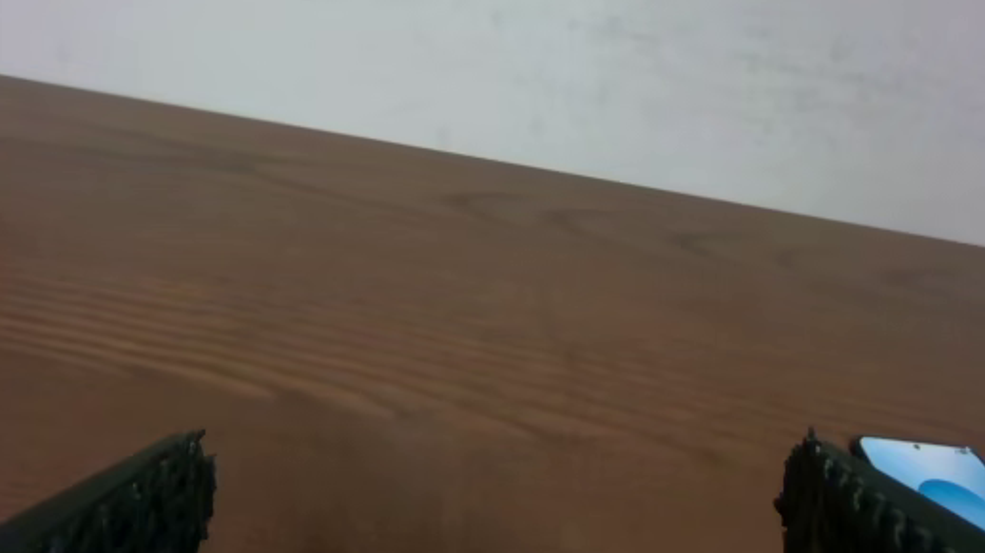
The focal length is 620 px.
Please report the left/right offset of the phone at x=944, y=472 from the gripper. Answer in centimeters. right 24.5
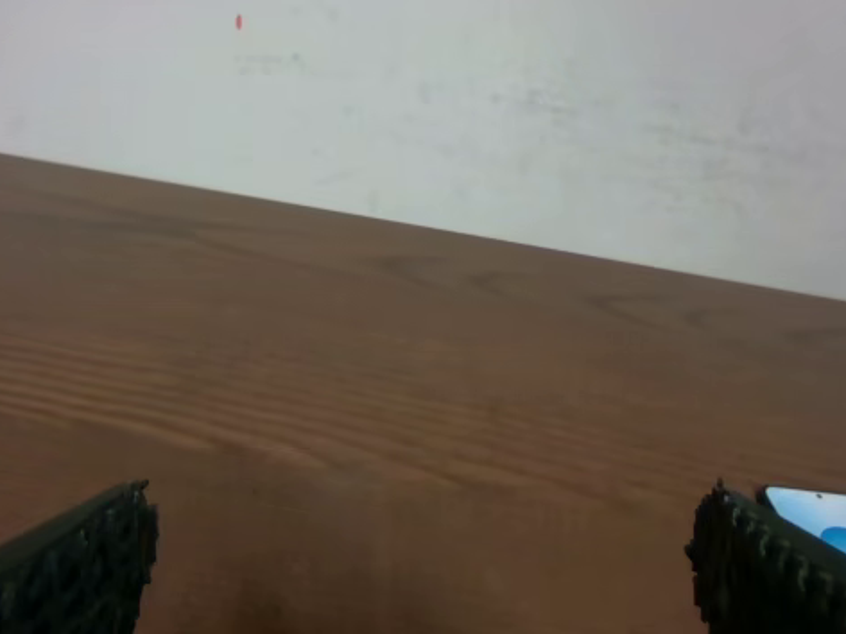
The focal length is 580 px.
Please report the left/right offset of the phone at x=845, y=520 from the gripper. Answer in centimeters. right 24.5
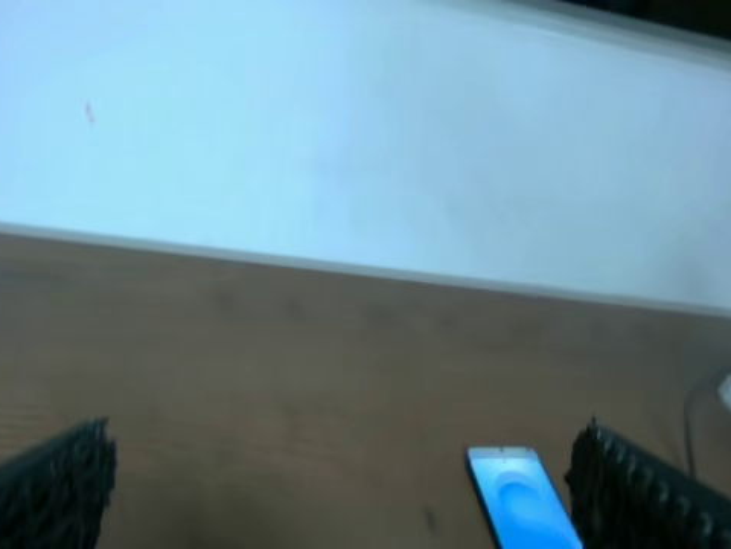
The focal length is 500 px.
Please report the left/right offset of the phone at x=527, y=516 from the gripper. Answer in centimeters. right 15.5
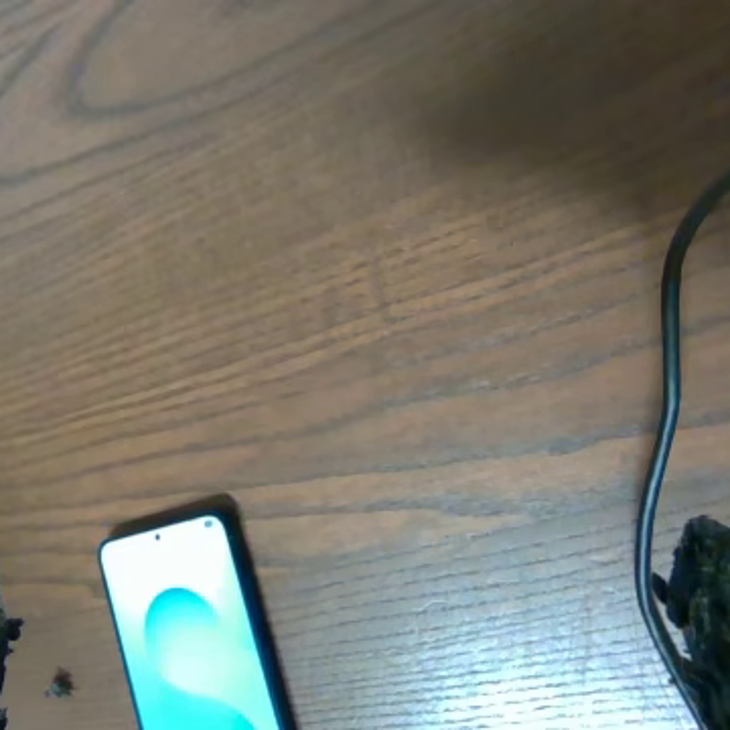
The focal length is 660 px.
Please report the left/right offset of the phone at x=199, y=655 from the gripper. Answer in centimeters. left 4.9
